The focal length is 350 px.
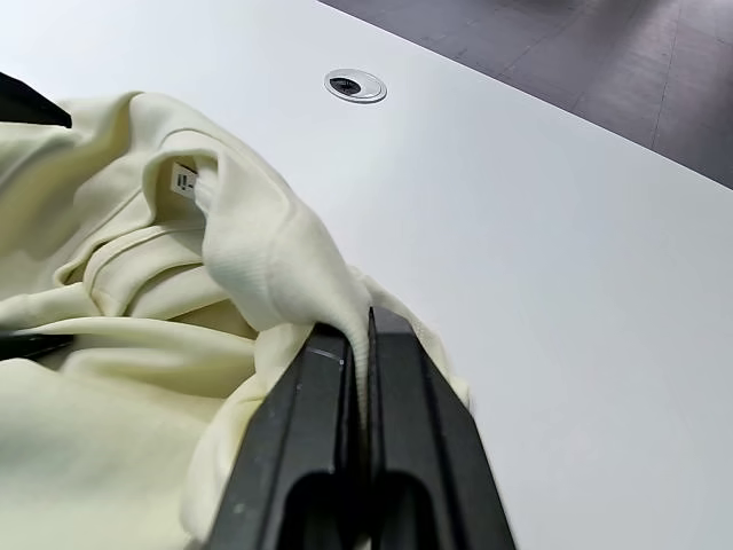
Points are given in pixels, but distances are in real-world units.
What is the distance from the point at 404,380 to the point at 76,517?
0.114 m

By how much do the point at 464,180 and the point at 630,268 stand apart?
131 millimetres

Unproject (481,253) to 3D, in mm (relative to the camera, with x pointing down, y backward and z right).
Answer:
(-26, -225, 75)

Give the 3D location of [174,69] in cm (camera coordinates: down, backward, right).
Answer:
(-18.6, -28.7, -15.8)

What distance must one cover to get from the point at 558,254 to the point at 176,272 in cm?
22.9

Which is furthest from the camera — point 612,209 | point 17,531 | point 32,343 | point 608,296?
point 612,209

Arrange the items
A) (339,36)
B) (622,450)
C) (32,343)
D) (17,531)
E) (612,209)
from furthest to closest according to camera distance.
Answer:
(339,36) > (612,209) > (622,450) > (32,343) > (17,531)

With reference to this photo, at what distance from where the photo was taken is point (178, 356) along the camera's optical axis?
12.5 centimetres

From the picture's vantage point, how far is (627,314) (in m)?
0.216

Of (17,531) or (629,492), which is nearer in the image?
(17,531)

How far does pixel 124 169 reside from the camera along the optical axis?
15.5cm

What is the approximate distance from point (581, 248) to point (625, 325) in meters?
0.062

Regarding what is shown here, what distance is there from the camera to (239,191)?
99 millimetres

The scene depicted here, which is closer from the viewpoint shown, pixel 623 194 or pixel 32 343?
pixel 32 343

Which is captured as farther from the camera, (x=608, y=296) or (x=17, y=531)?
(x=608, y=296)

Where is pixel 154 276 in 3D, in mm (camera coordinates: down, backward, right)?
(-7, -139, -85)

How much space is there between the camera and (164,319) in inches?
5.38

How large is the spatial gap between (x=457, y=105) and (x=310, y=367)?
343 mm

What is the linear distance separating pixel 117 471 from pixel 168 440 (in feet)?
0.054

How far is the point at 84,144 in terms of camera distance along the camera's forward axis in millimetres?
152

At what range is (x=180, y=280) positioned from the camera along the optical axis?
13.8cm

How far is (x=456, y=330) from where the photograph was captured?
188 mm

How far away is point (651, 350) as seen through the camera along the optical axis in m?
0.203
